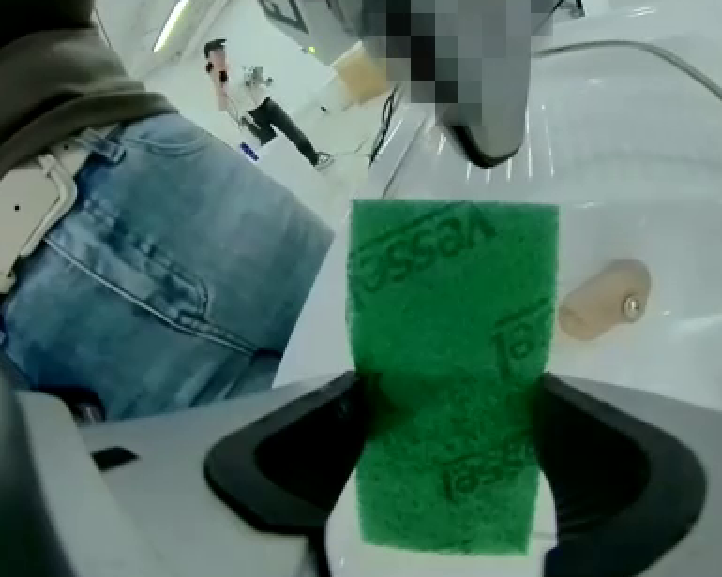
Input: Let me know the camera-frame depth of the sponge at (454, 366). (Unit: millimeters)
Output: Looks like 106 millimeters.
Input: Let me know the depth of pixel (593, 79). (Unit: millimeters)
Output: Looks like 167 millimeters.
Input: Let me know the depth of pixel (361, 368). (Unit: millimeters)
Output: Looks like 114 millimeters.
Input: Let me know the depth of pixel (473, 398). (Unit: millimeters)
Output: Looks like 106 millimeters.
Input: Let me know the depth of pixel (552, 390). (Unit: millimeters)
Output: Looks like 85 millimeters.
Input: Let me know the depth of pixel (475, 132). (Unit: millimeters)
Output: Looks like 99 millimeters.
